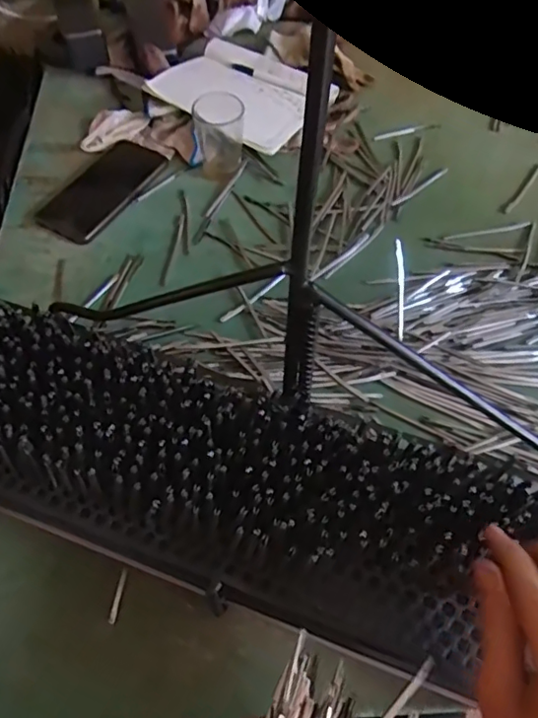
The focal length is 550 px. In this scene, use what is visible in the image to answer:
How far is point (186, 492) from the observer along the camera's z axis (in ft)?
1.113

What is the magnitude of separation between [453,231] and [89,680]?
0.557 meters

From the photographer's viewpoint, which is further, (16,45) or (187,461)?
(16,45)

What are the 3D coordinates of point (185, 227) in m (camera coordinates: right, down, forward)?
(-0.095, -0.150, 0.633)

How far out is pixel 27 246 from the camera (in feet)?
2.030

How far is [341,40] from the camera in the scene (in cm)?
81.9

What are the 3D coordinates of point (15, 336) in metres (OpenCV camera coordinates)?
(-0.186, -0.016, 0.406)

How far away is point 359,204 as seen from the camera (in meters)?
0.652

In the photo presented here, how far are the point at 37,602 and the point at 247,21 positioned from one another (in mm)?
820

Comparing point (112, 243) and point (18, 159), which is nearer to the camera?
point (112, 243)

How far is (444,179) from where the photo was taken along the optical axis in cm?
67.8

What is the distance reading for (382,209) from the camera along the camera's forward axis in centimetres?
64.9

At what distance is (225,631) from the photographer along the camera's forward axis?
399 millimetres

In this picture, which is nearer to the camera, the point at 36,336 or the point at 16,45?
the point at 36,336

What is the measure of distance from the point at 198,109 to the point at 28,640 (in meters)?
0.549

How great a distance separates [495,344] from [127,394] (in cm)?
36.2

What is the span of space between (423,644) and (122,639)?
0.697 ft

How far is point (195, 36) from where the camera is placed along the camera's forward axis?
82.9 centimetres

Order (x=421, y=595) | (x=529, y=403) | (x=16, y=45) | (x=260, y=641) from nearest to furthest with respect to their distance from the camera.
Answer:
1. (x=421, y=595)
2. (x=260, y=641)
3. (x=529, y=403)
4. (x=16, y=45)

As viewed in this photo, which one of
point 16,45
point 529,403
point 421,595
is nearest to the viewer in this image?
point 421,595

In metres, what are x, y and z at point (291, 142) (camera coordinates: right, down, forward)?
(0.028, -0.273, 0.701)

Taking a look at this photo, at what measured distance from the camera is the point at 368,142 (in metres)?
0.712

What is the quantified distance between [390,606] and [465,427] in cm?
20.3
